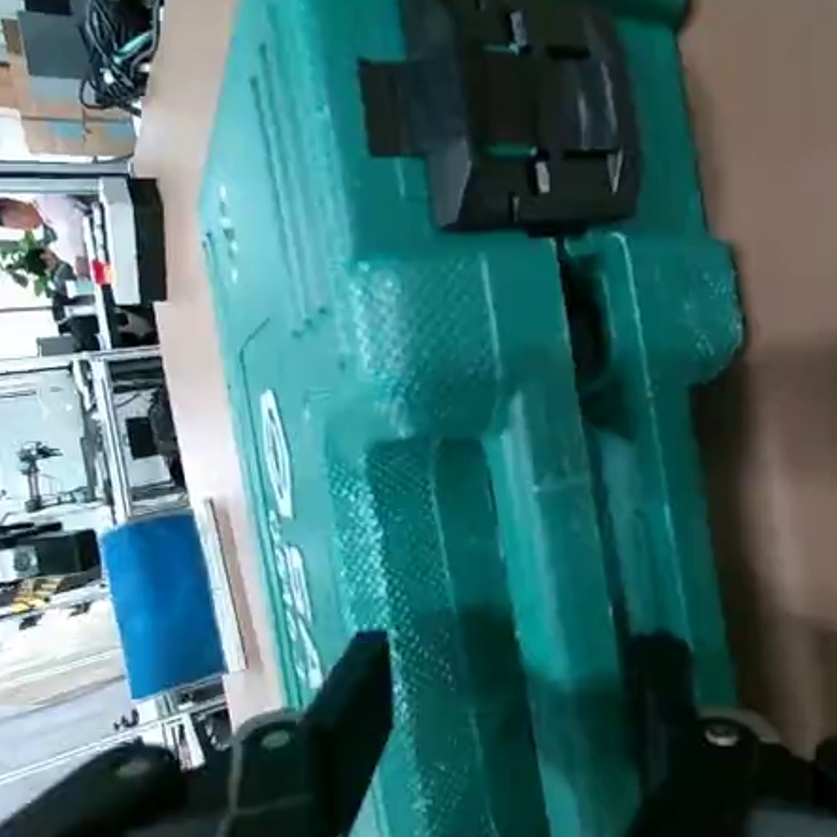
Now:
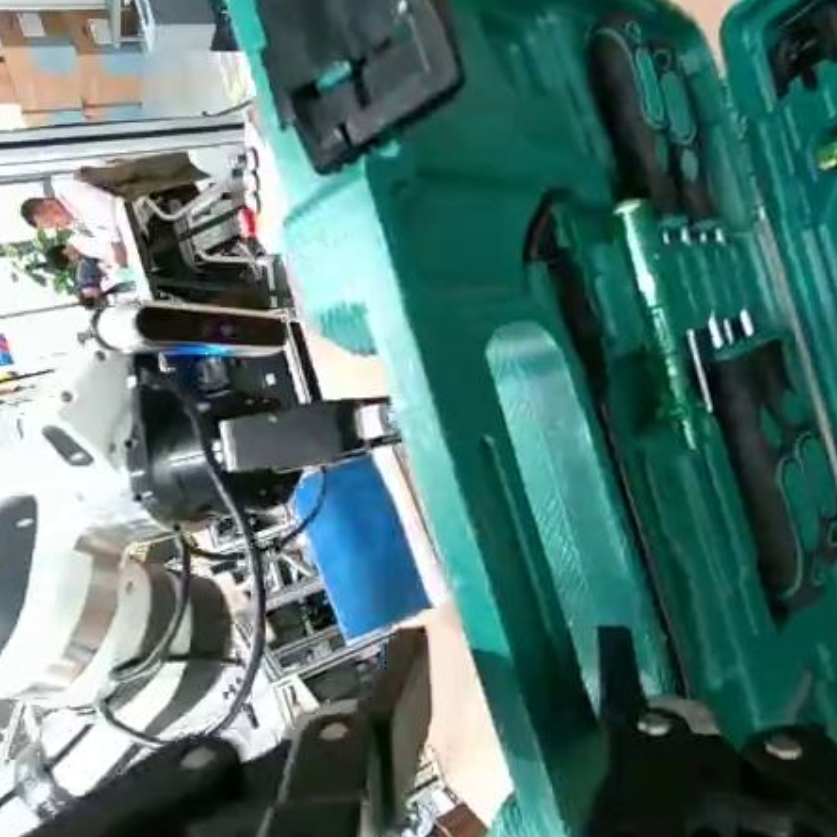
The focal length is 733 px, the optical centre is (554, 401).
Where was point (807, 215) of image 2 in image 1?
hidden
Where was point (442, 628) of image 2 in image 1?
[246, 693]
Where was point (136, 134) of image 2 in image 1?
[9, 174]
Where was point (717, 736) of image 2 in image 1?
on the gripper
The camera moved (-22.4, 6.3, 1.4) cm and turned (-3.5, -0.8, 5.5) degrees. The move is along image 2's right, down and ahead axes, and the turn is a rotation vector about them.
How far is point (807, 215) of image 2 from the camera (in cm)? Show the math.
Match in image 1: hidden, so can't triangulate
Estimated depth ≈ 33.3 cm
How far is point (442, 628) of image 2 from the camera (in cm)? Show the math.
Match in image 1: (246, 693)
Lens distortion: small
Without the rotation = (246, 693) rotated by (3.5, 0.8, -5.5) degrees = (291, 668)
Disparity in x = 291 - 442 = -151 px
Pixels from centre = 291 - 554 = -263 px
Depth = (focal length · move right - pixels from centre · move ahead) / disparity = (733 · (-22.4) - (-263) · 1.4) / (-151) = (-16419.2 - (-368.2)) / (-151) = -16051 / (-151) = 106.3 cm
